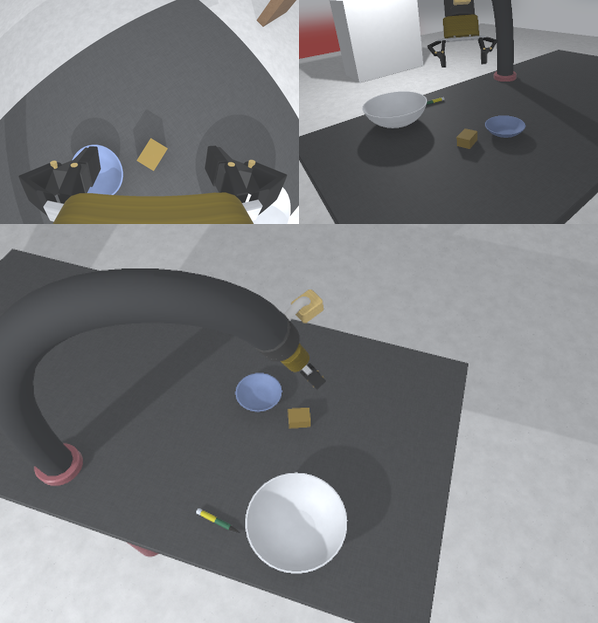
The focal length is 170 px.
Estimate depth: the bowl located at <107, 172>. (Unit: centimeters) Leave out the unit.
31.5
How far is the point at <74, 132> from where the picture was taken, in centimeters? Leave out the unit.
33.7
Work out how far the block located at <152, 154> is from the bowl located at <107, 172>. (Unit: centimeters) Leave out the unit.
9.7
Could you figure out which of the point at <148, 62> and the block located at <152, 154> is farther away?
point at <148, 62>
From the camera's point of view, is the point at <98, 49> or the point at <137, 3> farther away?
point at <137, 3>
